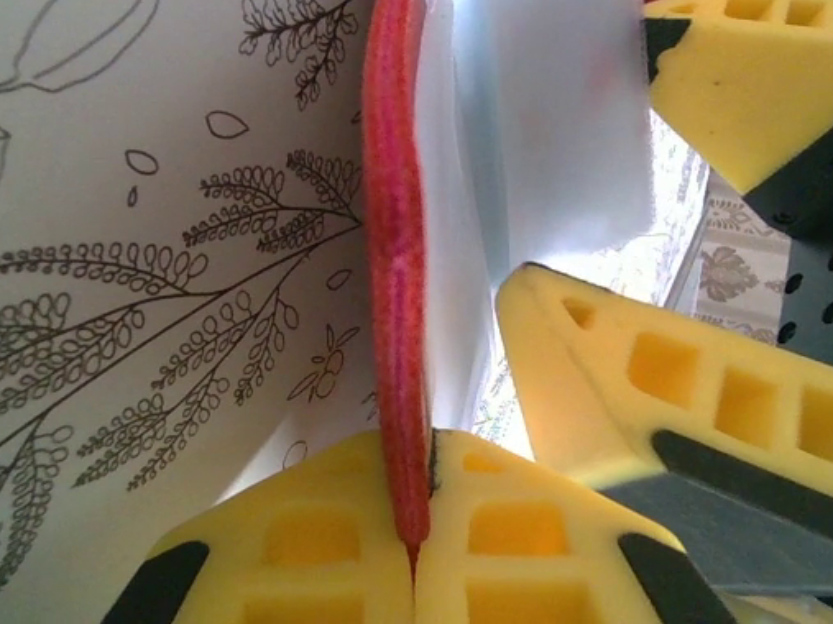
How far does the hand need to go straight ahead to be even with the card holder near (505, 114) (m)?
0.059

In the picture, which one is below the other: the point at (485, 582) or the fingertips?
the point at (485, 582)

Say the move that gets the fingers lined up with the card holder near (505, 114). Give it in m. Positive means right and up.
[0.019, 0.036]

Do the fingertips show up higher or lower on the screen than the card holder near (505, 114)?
lower

